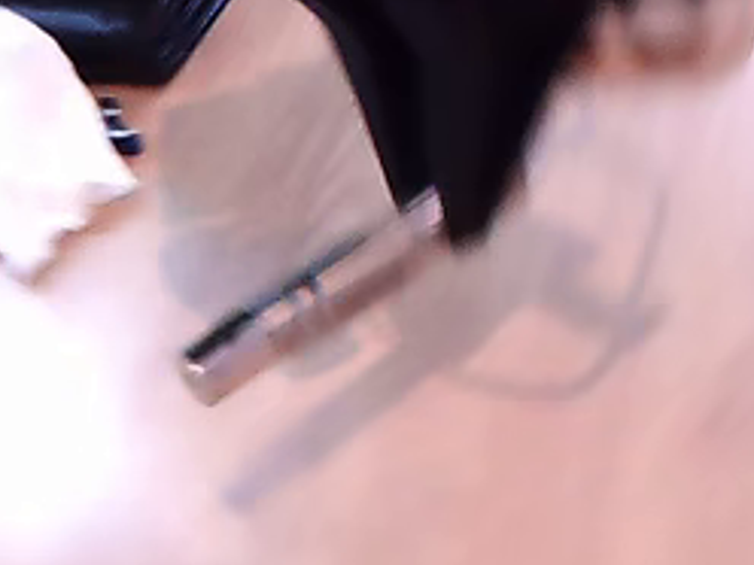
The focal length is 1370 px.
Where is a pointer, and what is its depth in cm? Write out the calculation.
Position in the image: (314, 311)
Opposite edges: (189, 384), (440, 217)
Apparent size = sqrt((440 - 189)^2 + (384 - 217)^2) = 301 px
Actual size: about 6.7 cm
Distance from the camera = focal length * actual size / apparent size = 1370 * 6.7 / 301 = 30.5 cm
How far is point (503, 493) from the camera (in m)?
0.377
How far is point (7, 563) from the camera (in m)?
0.491
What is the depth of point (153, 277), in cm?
52.9
